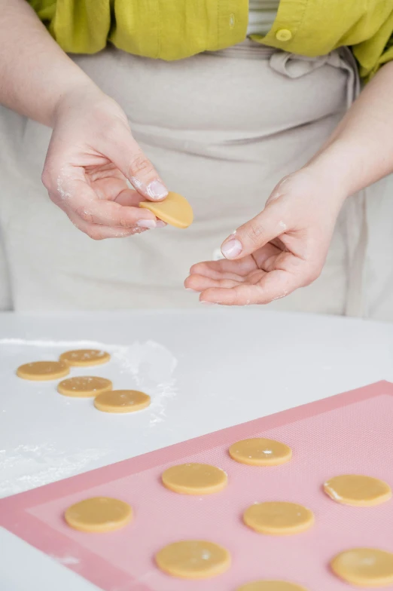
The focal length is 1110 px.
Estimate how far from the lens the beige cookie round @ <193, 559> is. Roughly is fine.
Its depth is about 68 centimeters.

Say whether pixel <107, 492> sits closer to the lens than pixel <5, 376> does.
yes

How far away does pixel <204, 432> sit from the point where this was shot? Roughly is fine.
83 centimeters.

